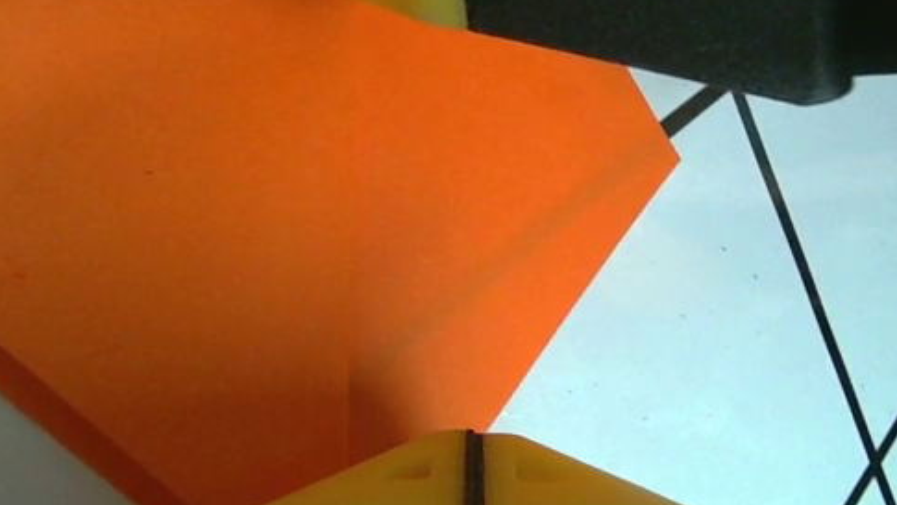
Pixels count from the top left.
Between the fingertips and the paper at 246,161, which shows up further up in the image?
The paper at 246,161

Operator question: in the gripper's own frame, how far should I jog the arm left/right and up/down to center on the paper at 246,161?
Left: 2.8 cm, up: 3.7 cm

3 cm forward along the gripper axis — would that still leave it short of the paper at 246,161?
Nope

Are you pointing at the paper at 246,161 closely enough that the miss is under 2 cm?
Nope

